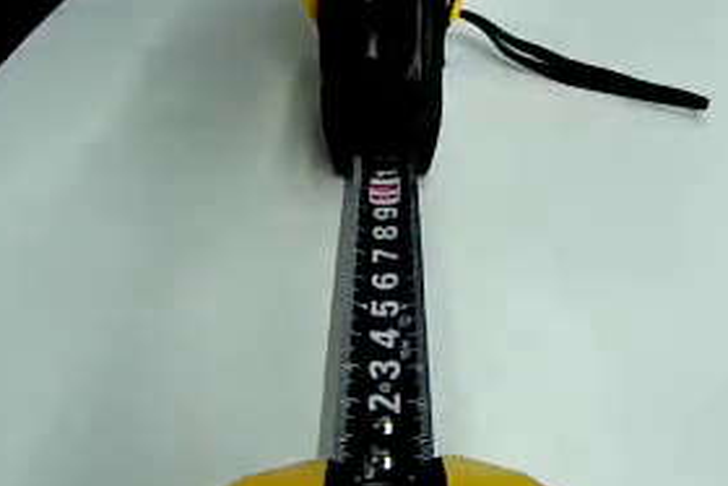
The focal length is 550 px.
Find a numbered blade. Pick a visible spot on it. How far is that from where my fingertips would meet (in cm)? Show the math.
Where the fingertips would meet: at (408, 452), depth: about 12.5 cm
Numbered blade: at (386, 419), depth: about 13.0 cm
Forward = object depth - fingertip depth = 13.0 - 12.5 = 0.5 cm
Right of the fingertips: about -0.6 cm
Down from the fingertips: about -0.7 cm
Straight-line distance = sqrt(forward^2 + right^2 + down^2) = sqrt(0.5^2 + (-0.6)^2 + (-0.7)^2) = 1.0 cm
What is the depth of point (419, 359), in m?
0.142
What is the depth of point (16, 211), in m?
0.199
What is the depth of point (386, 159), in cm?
20.2
